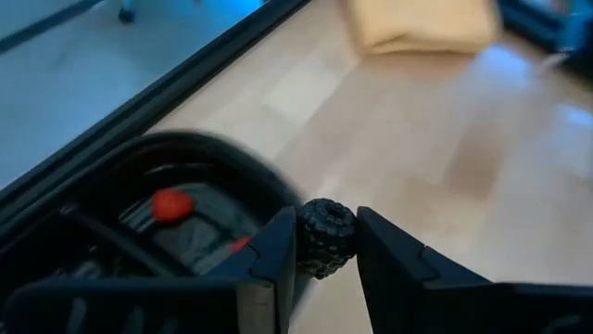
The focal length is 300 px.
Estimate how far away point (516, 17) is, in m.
0.480
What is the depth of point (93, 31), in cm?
132.8
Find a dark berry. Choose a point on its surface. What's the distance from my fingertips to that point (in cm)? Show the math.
Where the fingertips would meet: at (326, 222), depth ≈ 11.0 cm
Dark berry: at (324, 236), depth ≈ 9.5 cm
Forward = object depth - fingertip depth = 9.5 - 11.0 = -1.5 cm
Right of the fingertips ≈ -0.2 cm
Down from the fingertips ≈ 0.2 cm
Distance = sqrt(forward^2 + right^2 + down^2) = sqrt((-1.5)^2 + (-0.2)^2 + 0.2^2) = 1.5 cm
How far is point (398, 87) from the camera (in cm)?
35.5
